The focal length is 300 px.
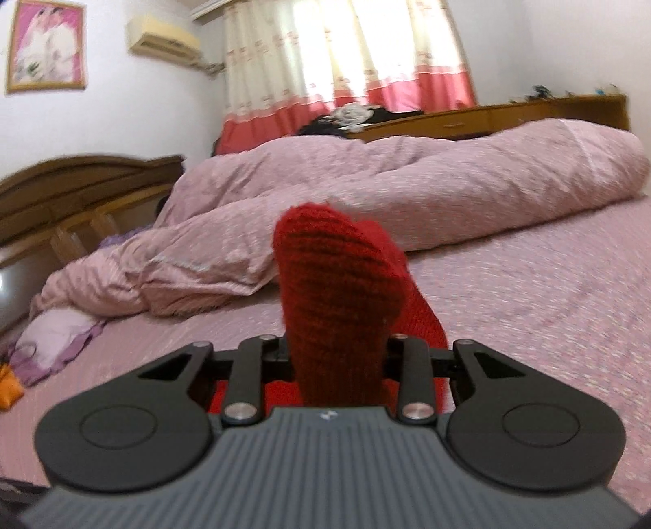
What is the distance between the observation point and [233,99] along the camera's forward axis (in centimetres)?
237.0

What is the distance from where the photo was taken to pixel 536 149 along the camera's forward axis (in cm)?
55.2

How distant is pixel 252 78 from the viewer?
2351 millimetres

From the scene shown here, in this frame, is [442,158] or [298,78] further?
[298,78]

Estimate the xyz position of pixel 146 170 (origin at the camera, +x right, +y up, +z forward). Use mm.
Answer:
(-1161, 511, 1615)

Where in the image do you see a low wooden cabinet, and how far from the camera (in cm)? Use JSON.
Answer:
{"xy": [488, 116], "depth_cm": 190.8}

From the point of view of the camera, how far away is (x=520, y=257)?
0.45 meters

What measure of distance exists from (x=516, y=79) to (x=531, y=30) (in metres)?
0.54

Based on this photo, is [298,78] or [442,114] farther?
[298,78]

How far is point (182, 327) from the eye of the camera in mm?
559

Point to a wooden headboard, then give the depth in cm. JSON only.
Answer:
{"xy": [81, 191], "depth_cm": 111.9}

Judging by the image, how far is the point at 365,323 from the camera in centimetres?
8.9

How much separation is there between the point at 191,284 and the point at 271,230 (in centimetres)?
20.8

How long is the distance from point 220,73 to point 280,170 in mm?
2335

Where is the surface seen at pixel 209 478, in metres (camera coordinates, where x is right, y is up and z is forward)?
(-0.020, -0.037, 0.037)

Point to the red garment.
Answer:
(338, 285)

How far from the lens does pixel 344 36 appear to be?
7.242ft

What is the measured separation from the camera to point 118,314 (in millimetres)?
675

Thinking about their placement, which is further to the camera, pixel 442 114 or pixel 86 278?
pixel 442 114

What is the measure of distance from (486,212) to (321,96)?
7.922 feet
